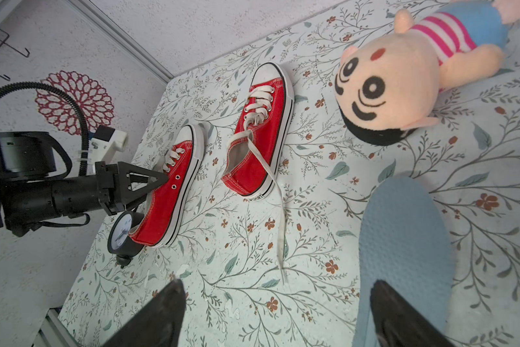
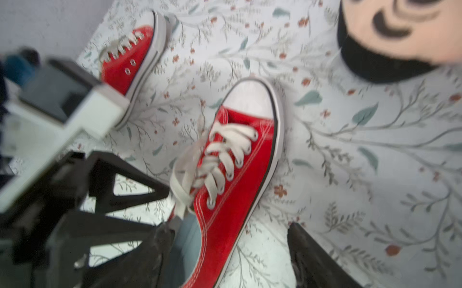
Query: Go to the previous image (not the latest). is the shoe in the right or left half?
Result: Left
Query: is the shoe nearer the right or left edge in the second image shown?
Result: Left
